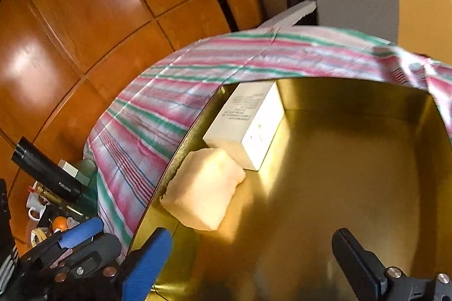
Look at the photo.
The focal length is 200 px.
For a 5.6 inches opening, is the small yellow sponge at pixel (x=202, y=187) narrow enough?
yes

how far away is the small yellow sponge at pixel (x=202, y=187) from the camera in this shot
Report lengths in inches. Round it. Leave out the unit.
7

